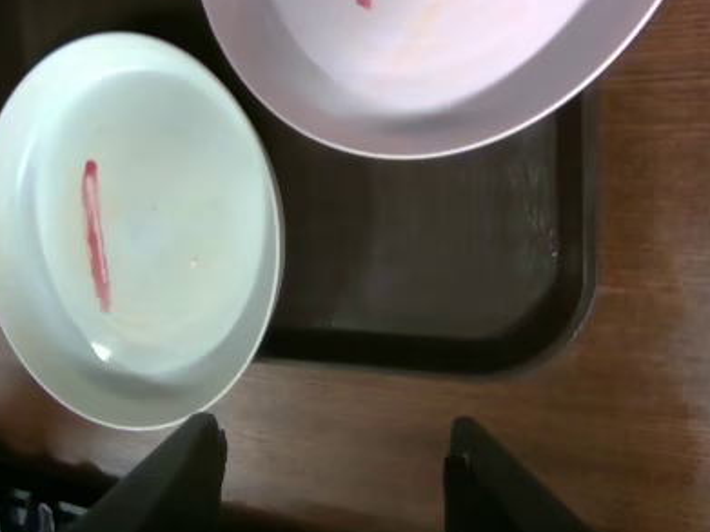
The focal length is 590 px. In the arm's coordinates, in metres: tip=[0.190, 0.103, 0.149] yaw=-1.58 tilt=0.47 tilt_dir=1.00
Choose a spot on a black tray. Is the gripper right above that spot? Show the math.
Black tray: at (440, 284)
Where the gripper would land: (487, 251)
Error right in the picture: about -0.020 m
Error up in the picture: about -0.016 m
Picture right, in the arm's axes = (cos(yaw), sin(yaw)) = (cos(-1.58), sin(-1.58)) = (-0.009, -1.000)
Picture up, in the arm's axes = (-sin(yaw), cos(yaw)) = (1.000, -0.009)
Move = error right * picture right + error up * picture up = -0.020 * (-0.009, -1.000) + (-0.016) * (1.000, -0.009) = (-0.016, 0.020) m
Target = tip + move = (0.190, 0.103) + (-0.016, 0.020) = (0.174, 0.123) m
Length of the move = sqrt((-0.016)^2 + 0.020^2) = 0.026 m
Lined up (within 0.02 m)? 0.026 >= 0.02, so no
